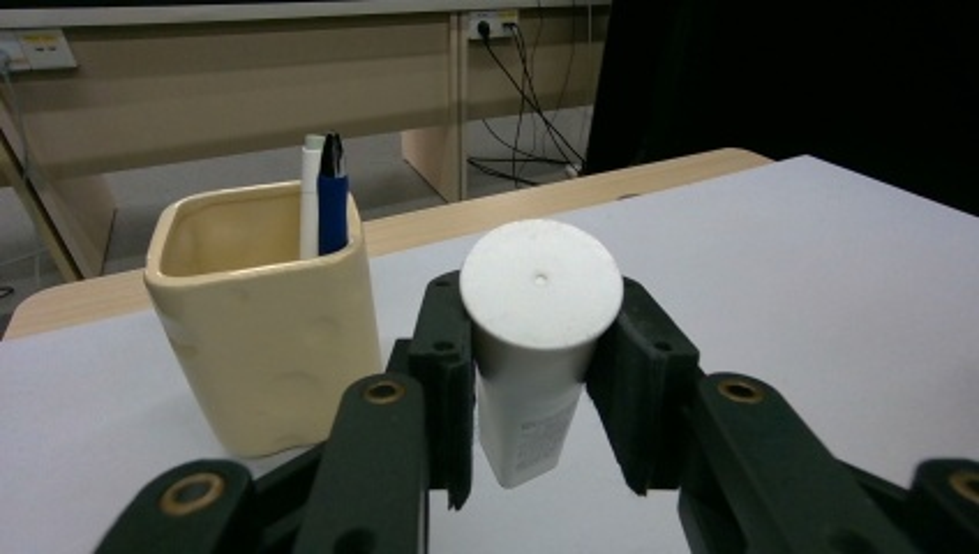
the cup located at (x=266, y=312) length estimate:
13.0 centimeters.
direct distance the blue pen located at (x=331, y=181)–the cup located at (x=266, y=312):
5.8 centimeters.
